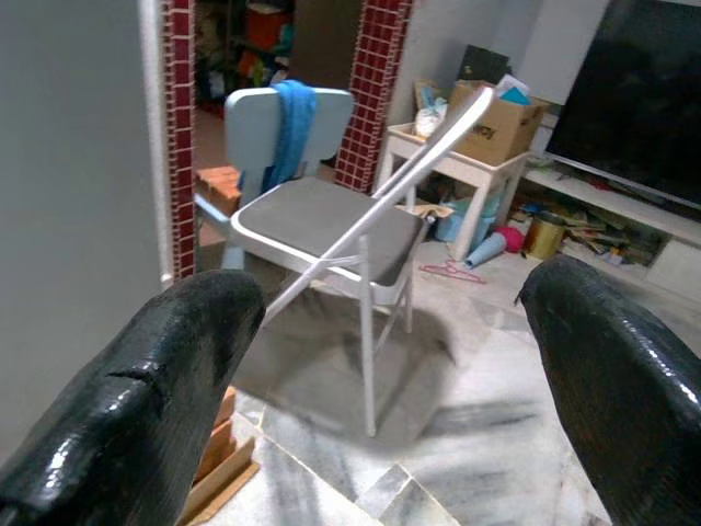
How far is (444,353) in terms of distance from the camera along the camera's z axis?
1.281 m

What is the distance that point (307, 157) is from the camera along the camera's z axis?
3.738ft

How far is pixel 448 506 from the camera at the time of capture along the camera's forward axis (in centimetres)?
89.8

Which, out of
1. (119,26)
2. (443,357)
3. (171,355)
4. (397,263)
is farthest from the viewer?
(443,357)

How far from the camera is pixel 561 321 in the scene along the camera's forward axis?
0.085 meters

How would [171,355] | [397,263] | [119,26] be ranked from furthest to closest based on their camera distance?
[397,263] → [119,26] → [171,355]

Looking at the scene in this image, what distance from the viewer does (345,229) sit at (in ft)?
3.141

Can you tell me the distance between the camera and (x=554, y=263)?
0.095 m

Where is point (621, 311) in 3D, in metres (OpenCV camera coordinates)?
(0.045, 0.009, 0.072)

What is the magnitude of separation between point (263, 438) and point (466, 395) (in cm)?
53.6

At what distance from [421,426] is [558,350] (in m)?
1.041

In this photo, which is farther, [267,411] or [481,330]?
[481,330]

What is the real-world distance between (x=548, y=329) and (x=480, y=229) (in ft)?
5.771

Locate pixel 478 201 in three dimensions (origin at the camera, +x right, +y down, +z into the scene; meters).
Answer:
(0.483, -0.212, 1.650)

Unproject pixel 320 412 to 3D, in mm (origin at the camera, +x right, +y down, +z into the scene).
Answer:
(-67, 362, 1030)

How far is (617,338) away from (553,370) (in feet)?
0.073

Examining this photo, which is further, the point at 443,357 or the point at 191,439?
the point at 443,357

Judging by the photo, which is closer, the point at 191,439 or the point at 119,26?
the point at 191,439

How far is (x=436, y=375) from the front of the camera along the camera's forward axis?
1.199 metres

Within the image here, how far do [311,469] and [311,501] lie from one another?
0.064m

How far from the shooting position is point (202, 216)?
1.199m

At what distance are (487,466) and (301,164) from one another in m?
0.848

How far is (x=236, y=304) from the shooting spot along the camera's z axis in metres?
0.090
